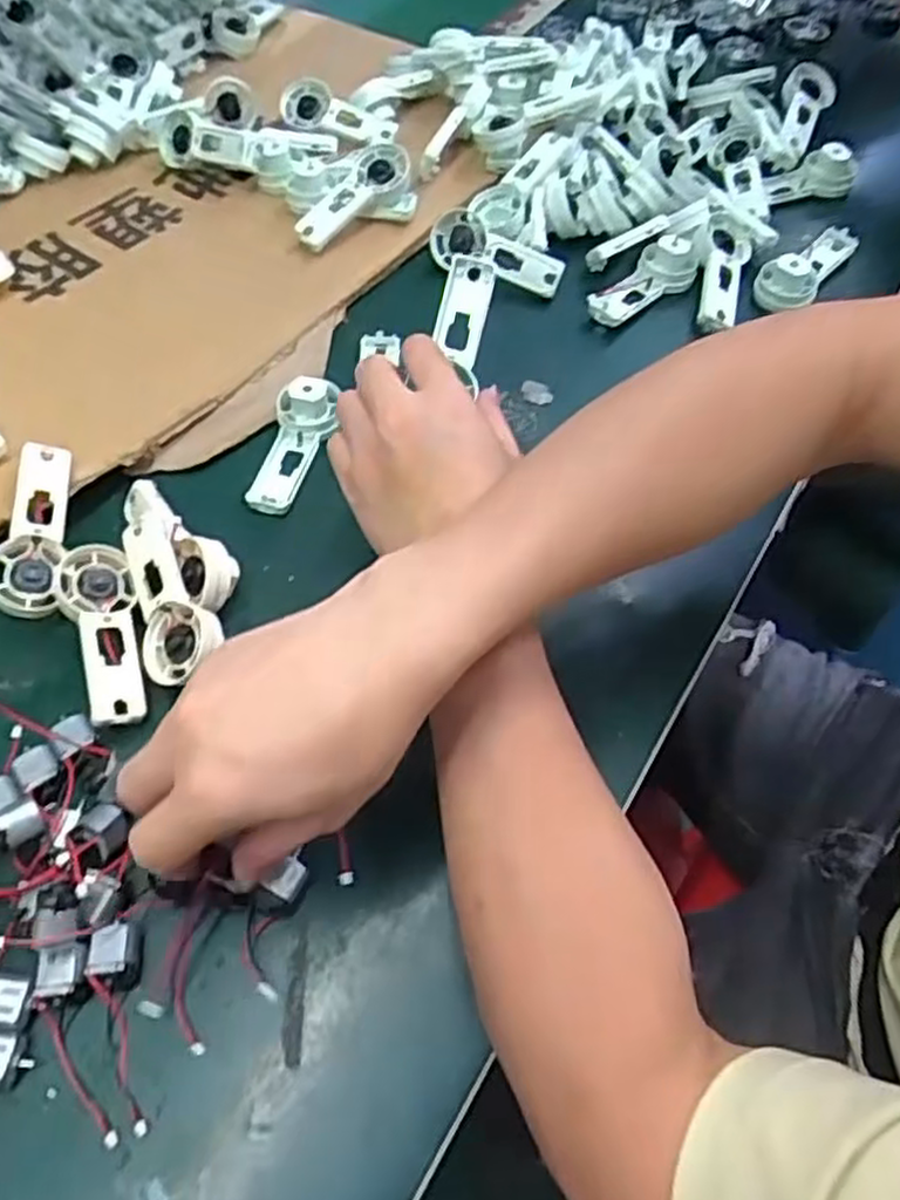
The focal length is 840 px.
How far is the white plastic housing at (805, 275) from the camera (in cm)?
58.0
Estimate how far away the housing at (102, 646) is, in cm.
41.8
